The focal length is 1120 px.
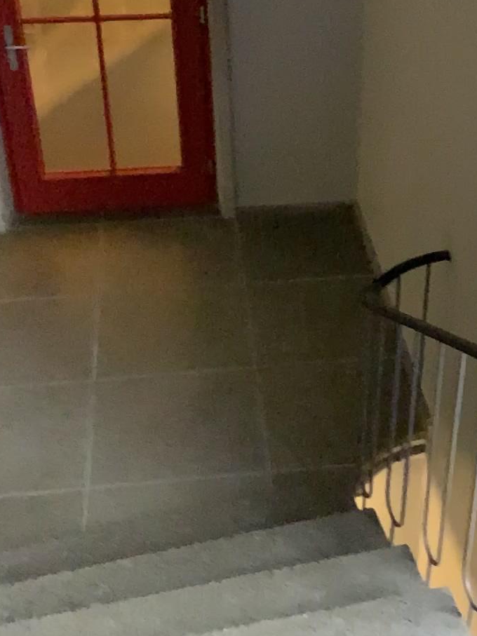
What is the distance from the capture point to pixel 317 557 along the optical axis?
3701 millimetres

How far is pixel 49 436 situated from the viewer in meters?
4.76

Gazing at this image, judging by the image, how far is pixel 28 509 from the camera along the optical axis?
4355 mm

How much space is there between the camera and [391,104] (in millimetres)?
4902

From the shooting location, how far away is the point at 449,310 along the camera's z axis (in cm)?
413

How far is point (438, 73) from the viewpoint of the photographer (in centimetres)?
409

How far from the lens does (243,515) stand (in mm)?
4275

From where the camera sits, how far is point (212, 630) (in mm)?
3218
